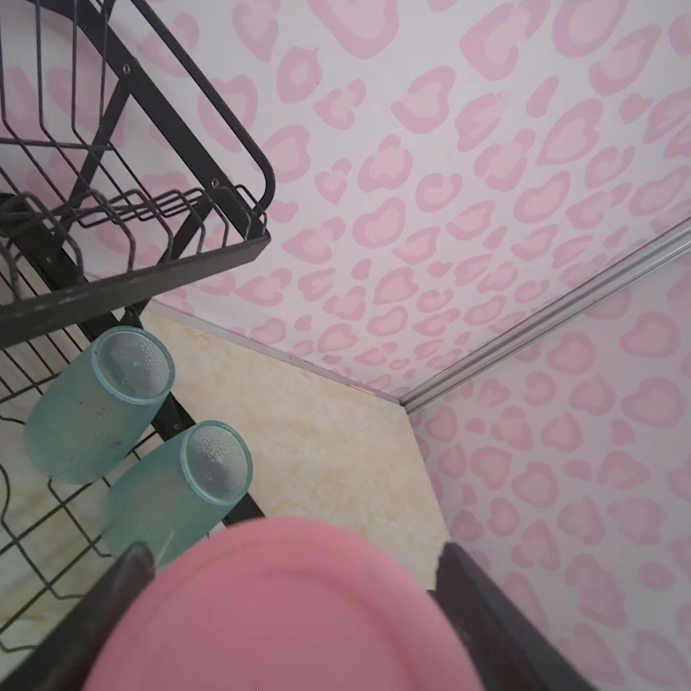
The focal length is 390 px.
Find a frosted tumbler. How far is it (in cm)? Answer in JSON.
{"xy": [96, 409], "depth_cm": 25.4}
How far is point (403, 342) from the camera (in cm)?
71.0
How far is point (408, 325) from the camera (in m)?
0.674
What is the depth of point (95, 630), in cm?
6.8
